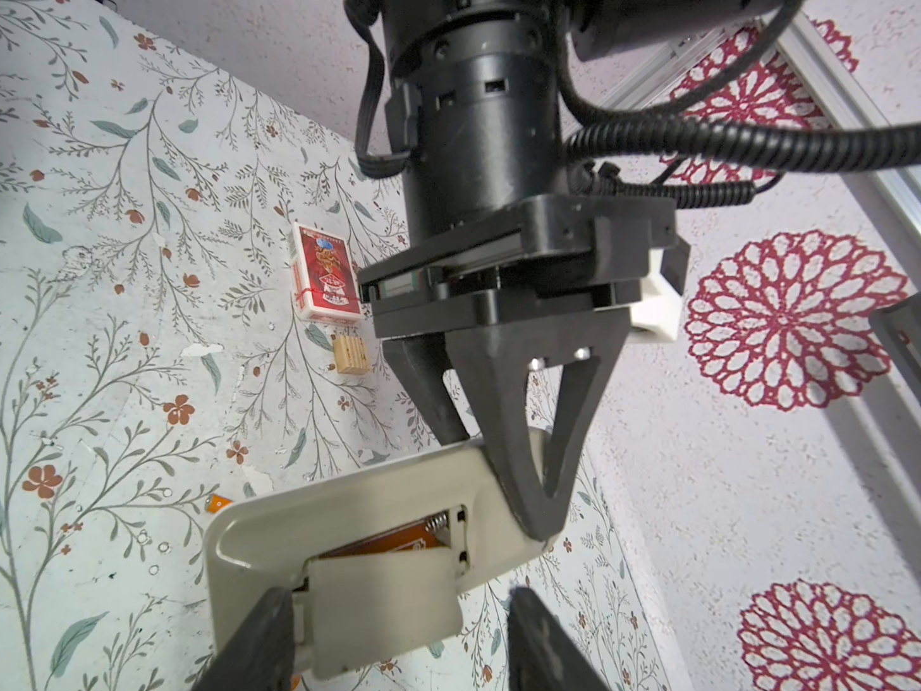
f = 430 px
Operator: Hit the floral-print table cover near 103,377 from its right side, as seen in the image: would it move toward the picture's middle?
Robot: No
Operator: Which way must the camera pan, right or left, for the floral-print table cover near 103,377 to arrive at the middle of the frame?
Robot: Left
